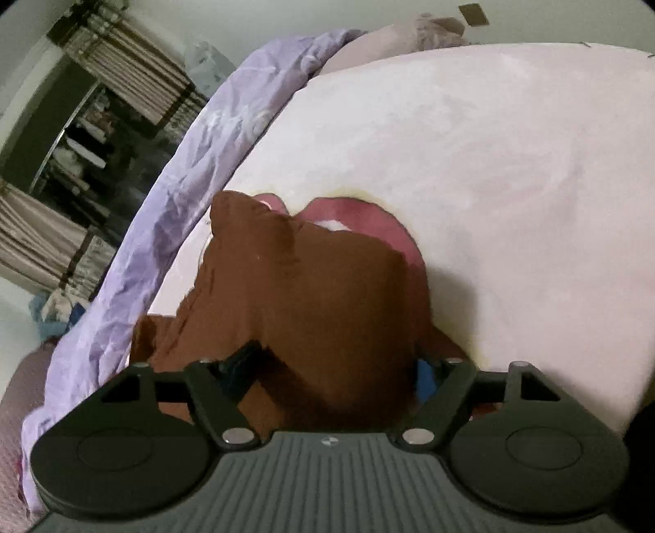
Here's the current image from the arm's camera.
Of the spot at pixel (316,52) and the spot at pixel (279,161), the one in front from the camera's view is the spot at pixel (279,161).
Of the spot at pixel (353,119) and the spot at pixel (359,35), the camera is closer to the spot at pixel (353,119).
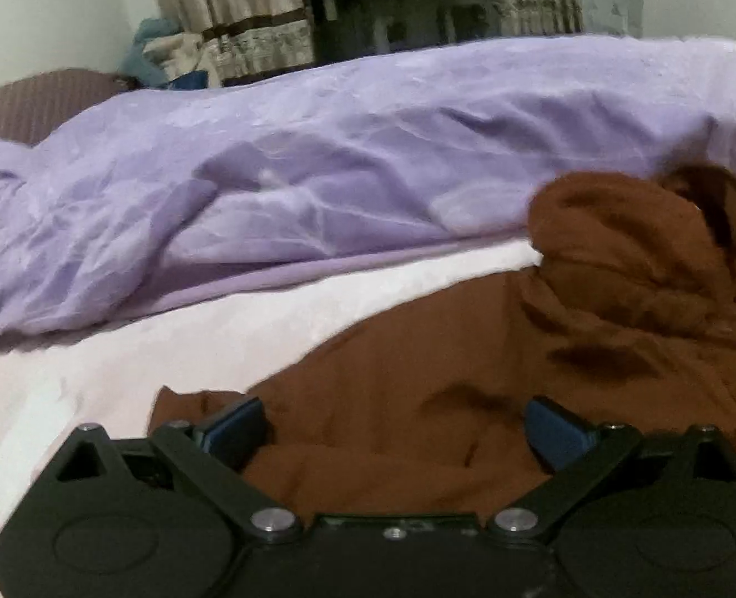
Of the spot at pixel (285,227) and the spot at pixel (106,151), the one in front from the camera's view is the spot at pixel (285,227).
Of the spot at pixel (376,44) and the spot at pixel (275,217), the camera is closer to the spot at pixel (275,217).
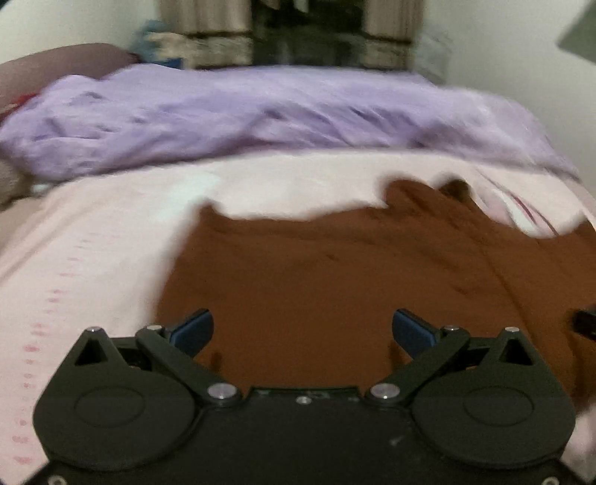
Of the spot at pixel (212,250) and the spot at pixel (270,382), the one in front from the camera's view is the spot at pixel (270,382).
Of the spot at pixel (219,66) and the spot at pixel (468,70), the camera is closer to the spot at pixel (468,70).
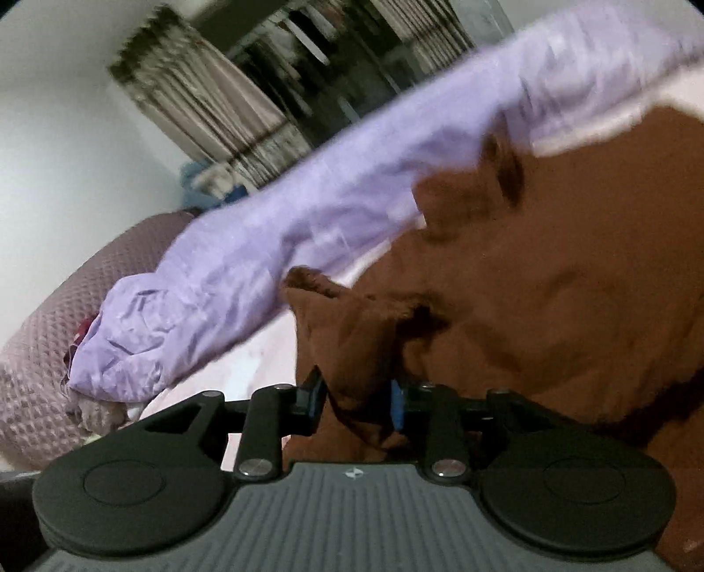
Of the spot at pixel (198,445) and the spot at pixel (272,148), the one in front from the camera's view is the spot at pixel (198,445).
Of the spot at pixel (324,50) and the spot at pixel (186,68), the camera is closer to the spot at pixel (186,68).
